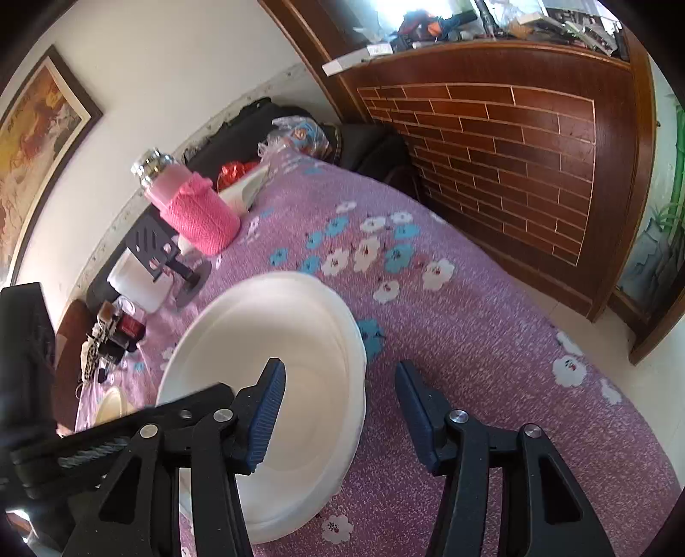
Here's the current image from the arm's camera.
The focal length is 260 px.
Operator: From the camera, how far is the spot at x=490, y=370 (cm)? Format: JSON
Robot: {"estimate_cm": 10}
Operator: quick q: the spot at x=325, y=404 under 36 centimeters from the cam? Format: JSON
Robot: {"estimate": true}
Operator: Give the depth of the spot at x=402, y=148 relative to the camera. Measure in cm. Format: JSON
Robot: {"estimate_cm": 94}
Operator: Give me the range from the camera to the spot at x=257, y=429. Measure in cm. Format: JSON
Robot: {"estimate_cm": 8}
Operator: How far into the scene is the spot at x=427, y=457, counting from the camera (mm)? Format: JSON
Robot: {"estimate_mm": 68}
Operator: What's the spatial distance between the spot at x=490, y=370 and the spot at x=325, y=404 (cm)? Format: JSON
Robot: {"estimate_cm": 10}
